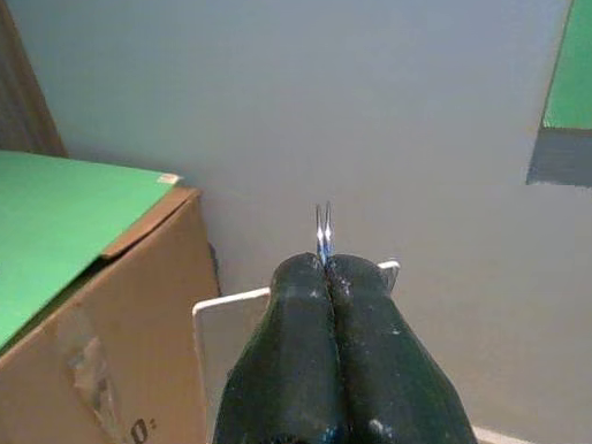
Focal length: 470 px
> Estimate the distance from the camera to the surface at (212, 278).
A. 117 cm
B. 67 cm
B. 67 cm
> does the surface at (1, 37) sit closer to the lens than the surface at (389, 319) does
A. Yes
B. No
B. No
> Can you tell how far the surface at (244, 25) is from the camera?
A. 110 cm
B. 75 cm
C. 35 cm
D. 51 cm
D. 51 cm
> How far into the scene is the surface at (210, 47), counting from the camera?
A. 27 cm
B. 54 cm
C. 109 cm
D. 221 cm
B. 54 cm
